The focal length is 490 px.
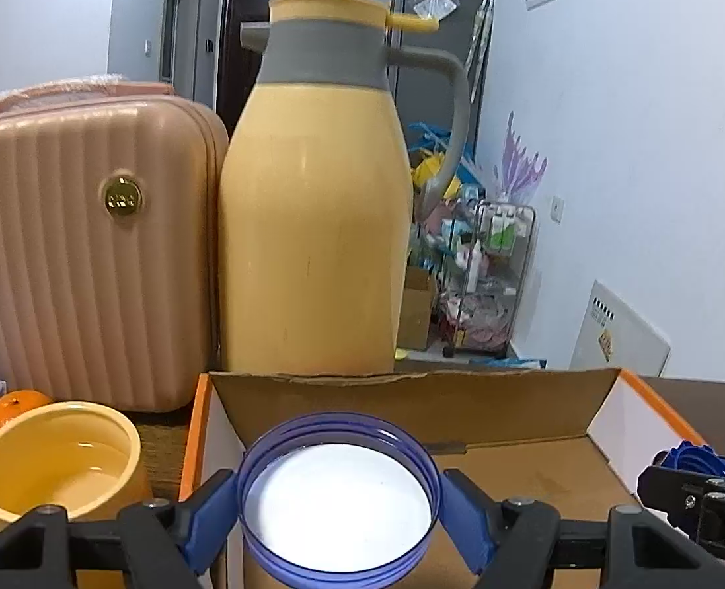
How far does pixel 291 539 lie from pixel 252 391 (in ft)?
0.631

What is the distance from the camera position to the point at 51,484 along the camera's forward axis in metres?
0.234

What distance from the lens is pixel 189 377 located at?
34.5 centimetres

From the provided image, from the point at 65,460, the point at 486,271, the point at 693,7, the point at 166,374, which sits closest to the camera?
the point at 65,460

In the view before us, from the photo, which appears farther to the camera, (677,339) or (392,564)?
(677,339)

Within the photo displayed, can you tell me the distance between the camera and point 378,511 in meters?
0.140

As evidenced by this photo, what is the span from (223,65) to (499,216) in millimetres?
3384

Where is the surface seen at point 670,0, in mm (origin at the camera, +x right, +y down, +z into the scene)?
(823, -819, 960)

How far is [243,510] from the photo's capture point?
135 millimetres

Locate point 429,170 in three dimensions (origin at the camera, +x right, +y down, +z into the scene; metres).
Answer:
(0.354, -0.659, 2.555)

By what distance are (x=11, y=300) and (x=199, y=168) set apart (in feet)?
0.565

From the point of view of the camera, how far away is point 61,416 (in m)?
0.241

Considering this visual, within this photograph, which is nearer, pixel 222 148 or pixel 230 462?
pixel 230 462

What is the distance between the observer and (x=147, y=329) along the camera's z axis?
31.9 cm

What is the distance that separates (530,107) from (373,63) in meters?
1.978

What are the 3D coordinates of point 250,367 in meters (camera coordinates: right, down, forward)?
(-0.081, 0.052, 0.347)

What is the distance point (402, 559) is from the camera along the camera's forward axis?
0.123 meters

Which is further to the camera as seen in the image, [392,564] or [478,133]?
[478,133]

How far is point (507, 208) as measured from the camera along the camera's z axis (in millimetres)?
1904

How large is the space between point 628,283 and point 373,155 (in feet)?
3.884

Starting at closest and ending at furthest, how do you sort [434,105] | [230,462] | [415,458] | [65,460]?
[415,458]
[65,460]
[230,462]
[434,105]

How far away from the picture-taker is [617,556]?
0.071m

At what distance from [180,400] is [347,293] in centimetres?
15.0
